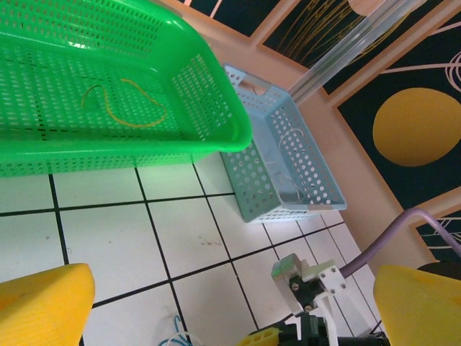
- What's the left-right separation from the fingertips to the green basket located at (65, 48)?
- Left by 9.0 inches.
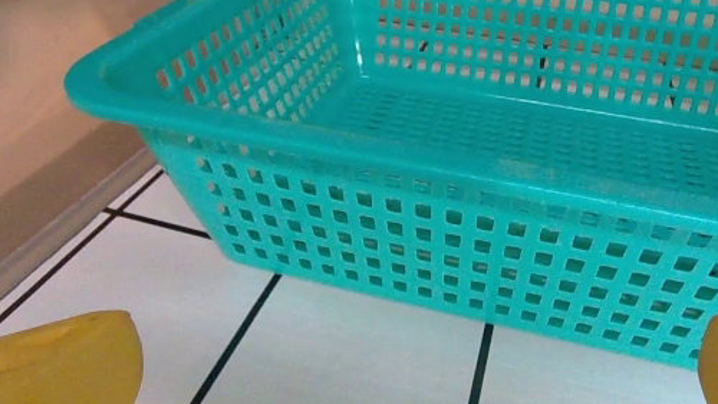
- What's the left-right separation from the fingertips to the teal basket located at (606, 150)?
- Right by 4.7 inches.
